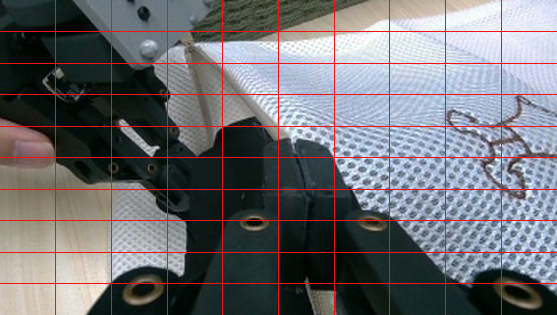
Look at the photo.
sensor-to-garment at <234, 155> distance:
6 in.
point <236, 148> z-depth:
7 in.
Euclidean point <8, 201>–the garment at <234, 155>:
7 in.
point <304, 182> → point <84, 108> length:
4 in.
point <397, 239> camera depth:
3 in.
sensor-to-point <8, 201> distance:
9 in.
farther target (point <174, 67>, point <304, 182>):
Point <174, 67>.
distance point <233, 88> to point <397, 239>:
5 in.
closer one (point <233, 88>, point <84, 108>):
Point <84, 108>.
